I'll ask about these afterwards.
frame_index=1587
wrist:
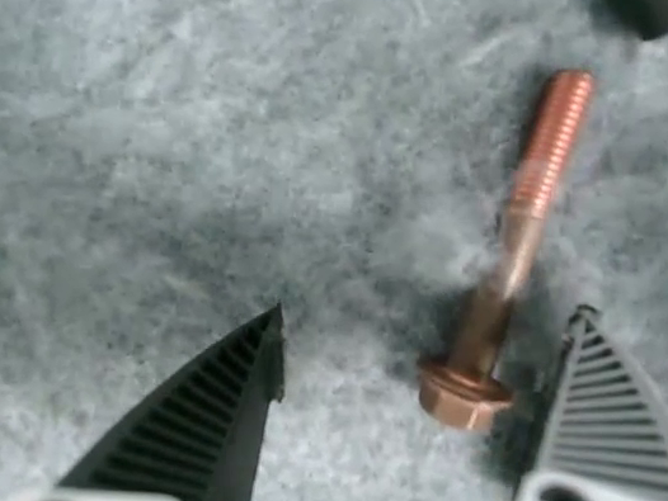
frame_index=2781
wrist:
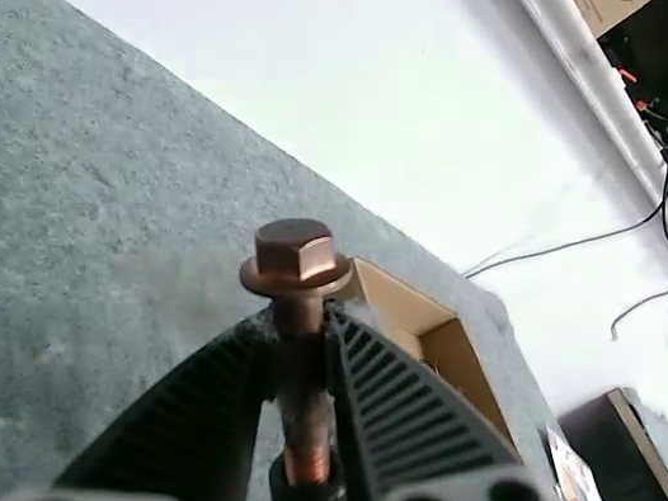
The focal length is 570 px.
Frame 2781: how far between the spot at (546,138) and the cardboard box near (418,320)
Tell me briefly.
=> About 244 mm.
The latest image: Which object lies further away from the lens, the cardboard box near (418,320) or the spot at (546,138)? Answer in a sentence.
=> The spot at (546,138) is more distant.
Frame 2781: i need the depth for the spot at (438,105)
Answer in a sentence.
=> Its depth is about 526 mm.
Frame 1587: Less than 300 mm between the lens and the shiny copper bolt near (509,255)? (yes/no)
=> Yes.
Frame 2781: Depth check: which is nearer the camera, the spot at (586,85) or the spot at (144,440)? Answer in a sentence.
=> I'd say the spot at (144,440).
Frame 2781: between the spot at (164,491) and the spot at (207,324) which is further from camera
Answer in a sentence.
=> The spot at (207,324) is the more distant one.
